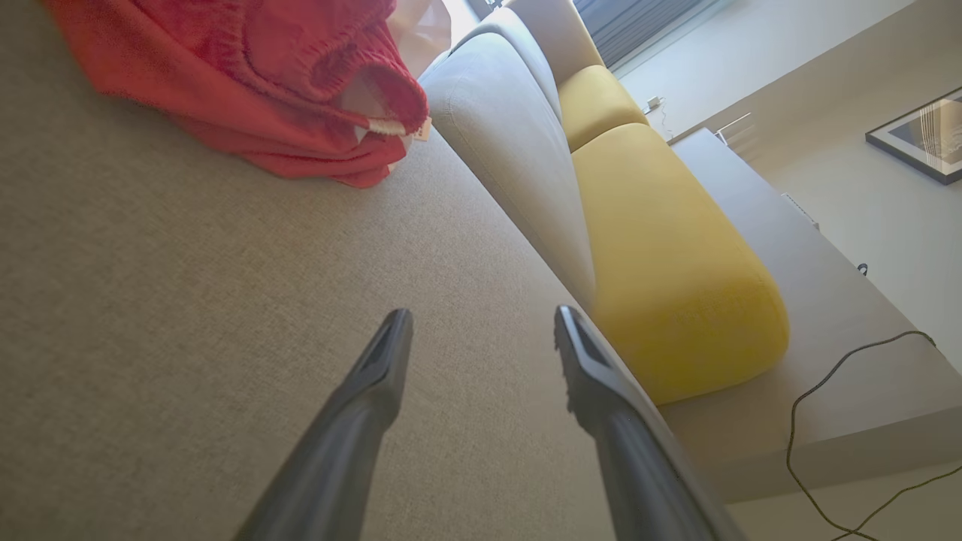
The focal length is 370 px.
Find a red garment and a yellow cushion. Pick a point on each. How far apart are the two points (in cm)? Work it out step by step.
Red garment: pixel (245, 64), depth: about 15.6 cm
Yellow cushion: pixel (689, 316), depth: about 79.3 cm
Difference in the image plane: about 57.9 cm
Depth difference = 79.3 - 15.6 = 63.7 cm
Straight-line distance = sqrt(difference in the image plane^2 + depth difference^2) = sqrt(57.9^2 + 63.7^2) = 86.1 cm
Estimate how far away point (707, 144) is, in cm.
165.4
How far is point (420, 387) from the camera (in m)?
0.224
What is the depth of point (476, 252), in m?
0.347
